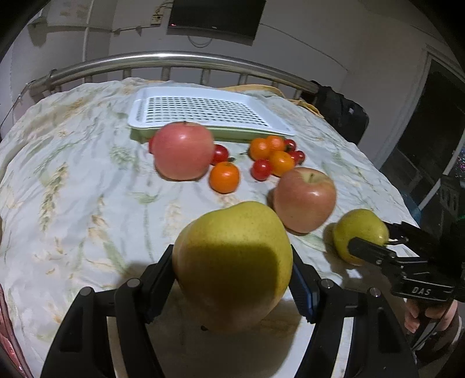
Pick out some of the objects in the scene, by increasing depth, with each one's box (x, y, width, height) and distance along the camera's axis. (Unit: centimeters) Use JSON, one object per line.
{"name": "red apple", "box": [273, 167, 63, 66], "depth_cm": 16.2}
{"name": "red apple", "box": [151, 122, 63, 59], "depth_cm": 17.5}
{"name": "red cherry tomato", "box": [211, 144, 18, 21], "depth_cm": 23.6}
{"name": "red cherry tomato", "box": [251, 159, 21, 22], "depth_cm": 23.7}
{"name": "red cherry tomato", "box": [288, 151, 13, 14], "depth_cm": 28.4}
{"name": "red cherry tomato", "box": [284, 139, 13, 14], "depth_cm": 30.4}
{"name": "white plastic basket tray", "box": [128, 87, 167, 52], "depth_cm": 38.4}
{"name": "black bag", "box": [301, 81, 68, 64], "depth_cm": 75.1}

